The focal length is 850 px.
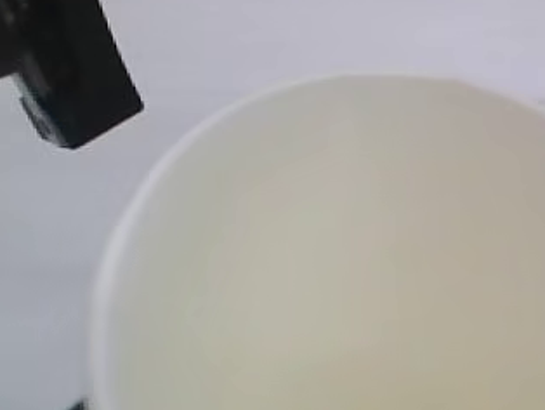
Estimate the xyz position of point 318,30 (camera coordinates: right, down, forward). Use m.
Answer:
(0.025, -0.097, 0.472)

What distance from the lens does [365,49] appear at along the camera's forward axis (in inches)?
17.81

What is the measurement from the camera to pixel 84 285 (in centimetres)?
32.3

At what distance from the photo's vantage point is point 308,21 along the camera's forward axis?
0.482 m

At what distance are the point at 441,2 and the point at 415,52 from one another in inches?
2.59

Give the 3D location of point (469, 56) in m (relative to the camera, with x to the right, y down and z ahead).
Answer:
(0.103, -0.078, 0.439)

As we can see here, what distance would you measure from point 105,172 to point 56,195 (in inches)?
0.89

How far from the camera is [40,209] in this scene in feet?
1.185

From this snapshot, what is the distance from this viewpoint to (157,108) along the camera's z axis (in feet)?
1.372

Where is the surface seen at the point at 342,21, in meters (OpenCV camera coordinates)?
(0.040, -0.104, 0.480)

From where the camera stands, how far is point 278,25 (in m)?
0.481

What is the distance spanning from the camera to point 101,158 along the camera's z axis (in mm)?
387

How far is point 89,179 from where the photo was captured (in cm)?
37.5

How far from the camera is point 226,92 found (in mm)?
426
